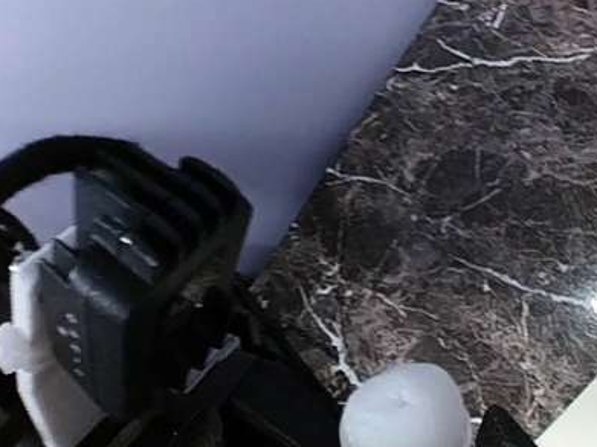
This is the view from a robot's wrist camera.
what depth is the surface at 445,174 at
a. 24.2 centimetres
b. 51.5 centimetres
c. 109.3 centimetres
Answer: b
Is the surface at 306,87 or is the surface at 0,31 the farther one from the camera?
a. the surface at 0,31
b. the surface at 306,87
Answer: b
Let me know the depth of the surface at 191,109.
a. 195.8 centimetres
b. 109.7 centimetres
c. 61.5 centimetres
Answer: c
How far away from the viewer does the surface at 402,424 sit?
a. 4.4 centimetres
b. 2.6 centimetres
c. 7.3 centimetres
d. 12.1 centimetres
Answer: c
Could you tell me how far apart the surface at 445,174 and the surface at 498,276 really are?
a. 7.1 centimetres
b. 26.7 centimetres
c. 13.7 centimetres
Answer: c
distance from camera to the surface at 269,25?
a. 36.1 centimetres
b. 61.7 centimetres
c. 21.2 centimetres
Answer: b
